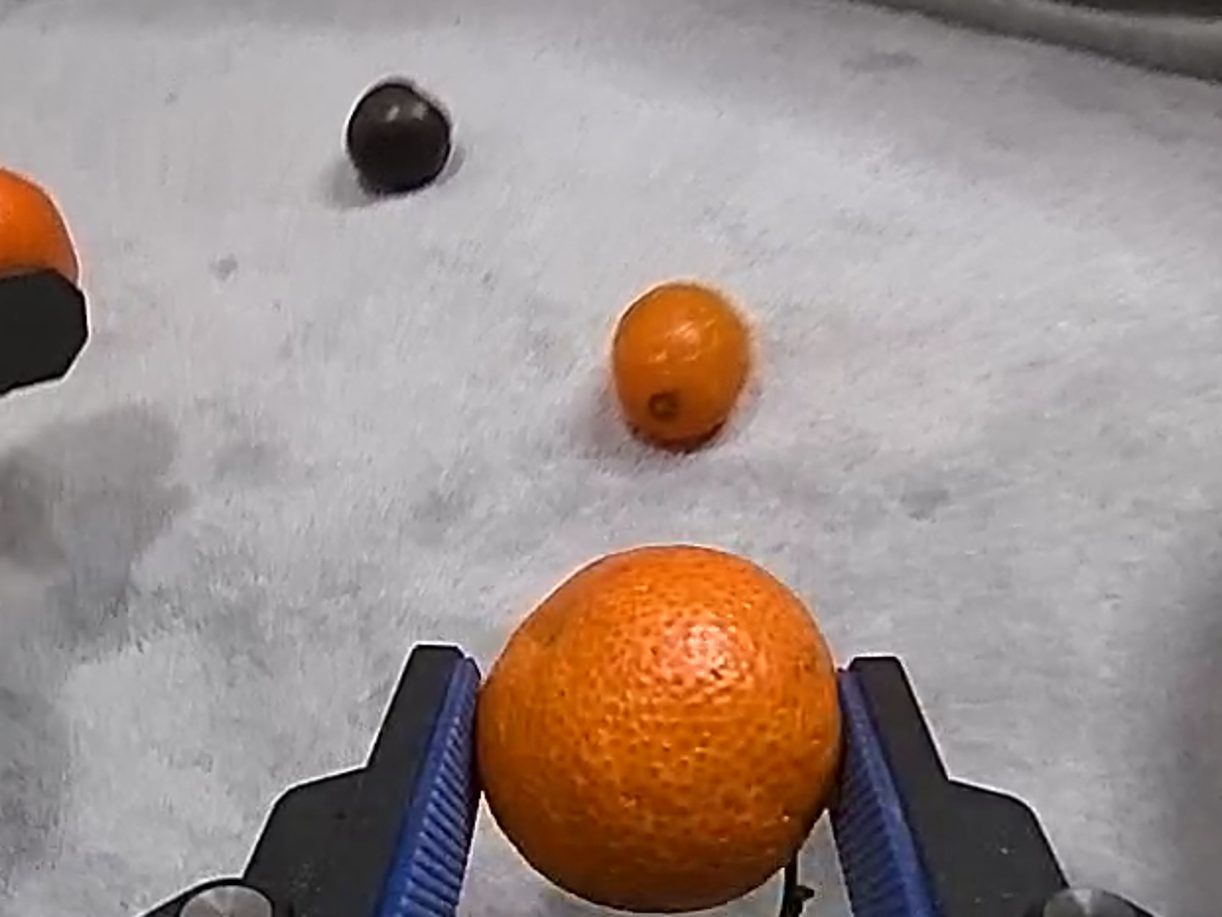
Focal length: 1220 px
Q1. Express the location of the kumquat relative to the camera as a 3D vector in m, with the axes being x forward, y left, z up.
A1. [0.198, -0.006, 0.003]

